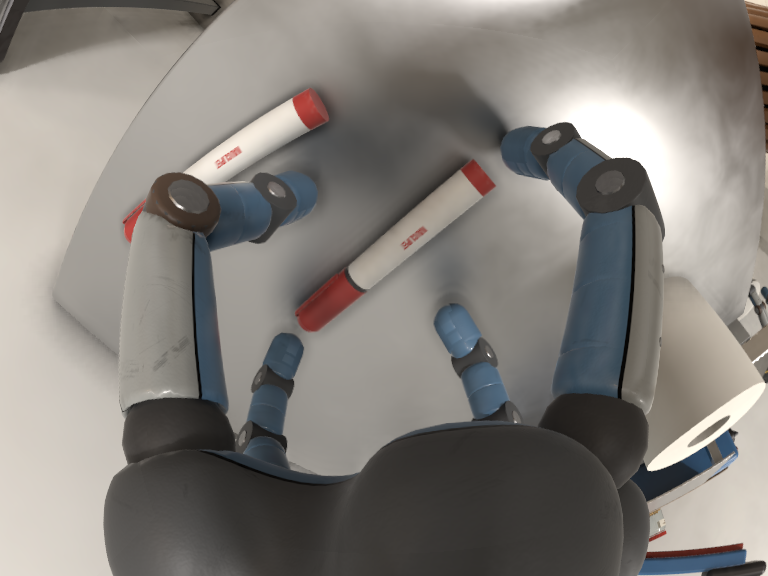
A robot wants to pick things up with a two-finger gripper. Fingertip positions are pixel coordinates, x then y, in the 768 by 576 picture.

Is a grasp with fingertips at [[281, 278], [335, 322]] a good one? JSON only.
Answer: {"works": false, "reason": "off_balance"}

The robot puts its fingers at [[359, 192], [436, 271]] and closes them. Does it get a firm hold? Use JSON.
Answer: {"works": true}

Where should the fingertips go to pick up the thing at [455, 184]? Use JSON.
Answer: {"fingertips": [[356, 227], [406, 270]]}

